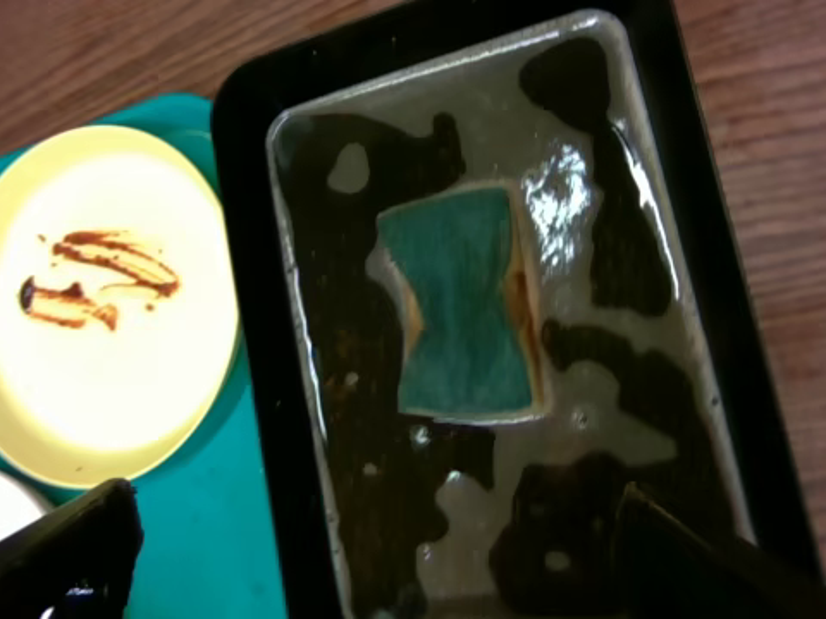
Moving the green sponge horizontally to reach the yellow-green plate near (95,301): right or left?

left

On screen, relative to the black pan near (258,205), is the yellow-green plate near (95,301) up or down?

down

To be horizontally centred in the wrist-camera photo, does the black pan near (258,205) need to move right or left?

right

